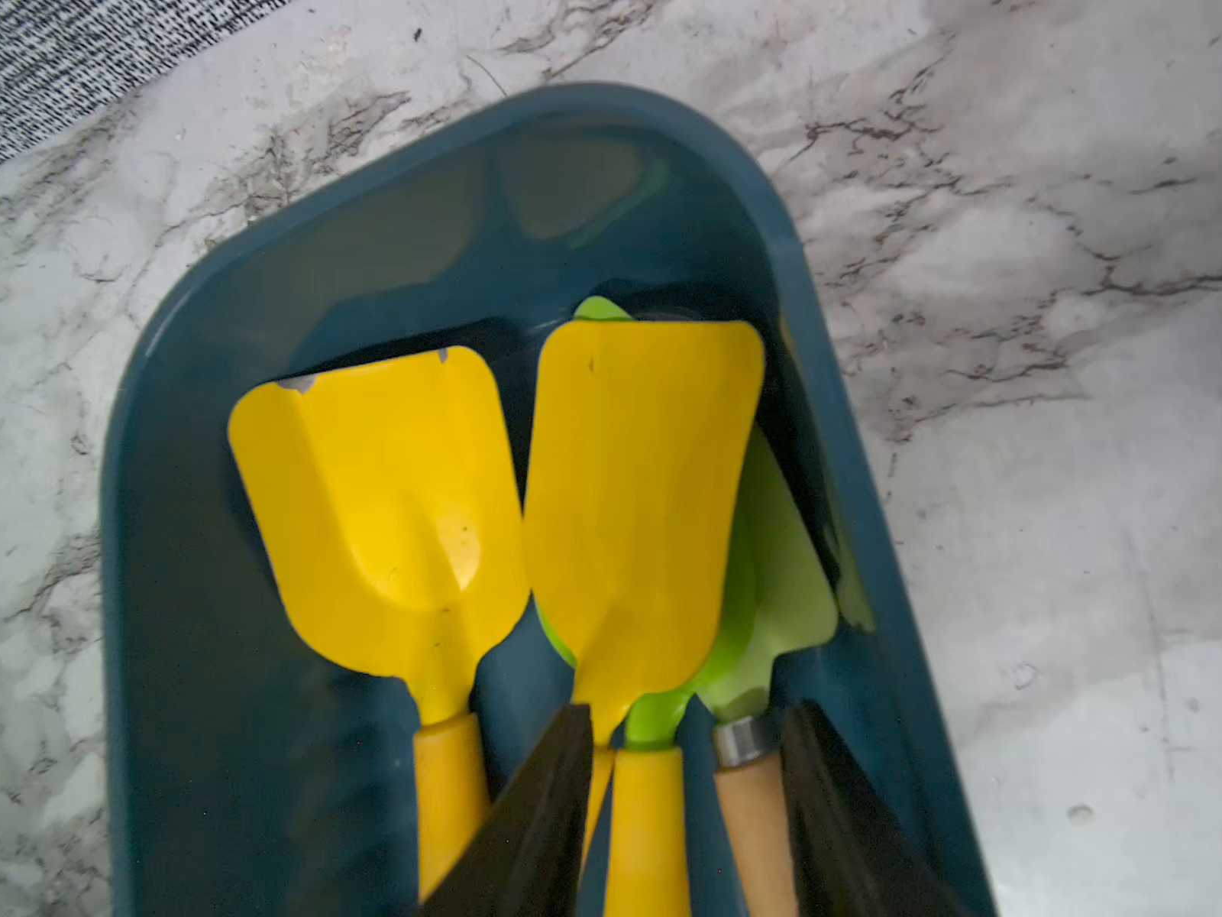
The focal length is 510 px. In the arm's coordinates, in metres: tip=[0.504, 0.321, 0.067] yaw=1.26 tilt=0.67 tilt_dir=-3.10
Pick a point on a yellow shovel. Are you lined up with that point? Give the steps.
Yellow shovel: pixel (638, 509)
Going straight down, the gripper lands at: (721, 688)
Offset right in the image ≈ -0.016 m
Offset up in the image ≈ 0.040 m
Image right, in the arm's axes = (cos(yaw), sin(yaw)) = (cos(1.26), sin(1.26)) = (0.306, 0.952)
Image up, in the arm's axes = (-sin(yaw), cos(yaw)) = (-0.952, 0.306)
Move = offset right * image right + offset up * image up = -0.016 * (0.306, 0.952) + 0.040 * (-0.952, 0.306) = (-0.043, -0.003) m
Goal = tip + move = (0.504, 0.321) + (-0.043, -0.003) = (0.461, 0.318) m
Distance to move = sqrt((-0.043)^2 + (-0.003)^2) = 0.043 m
Lined up (within 0.02 m)? 0.043 >= 0.02, so no
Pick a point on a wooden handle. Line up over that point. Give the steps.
Wooden handle: pixel (753, 826)
Going straight down, the gripper lands at: (721, 688)
Offset right in the image ≈ 0.008 m
Offset up in the image ≈ -0.027 m
Image right, in the arm's axes = (cos(yaw), sin(yaw)) = (cos(1.26), sin(1.26)) = (0.306, 0.952)
Image up, in the arm's axes = (-sin(yaw), cos(yaw)) = (-0.952, 0.306)
Move = offset right * image right + offset up * image up = 0.008 * (0.306, 0.952) + (-0.027) * (-0.952, 0.306) = (0.028, -0.001) m
Goal = tip + move = (0.504, 0.321) + (0.028, -0.001) = (0.532, 0.320) m
Distance to move = sqrt(0.028^2 + (-0.001)^2) = 0.028 m
Lined up before moving (within 0.02 m)? 0.028 >= 0.02, so no
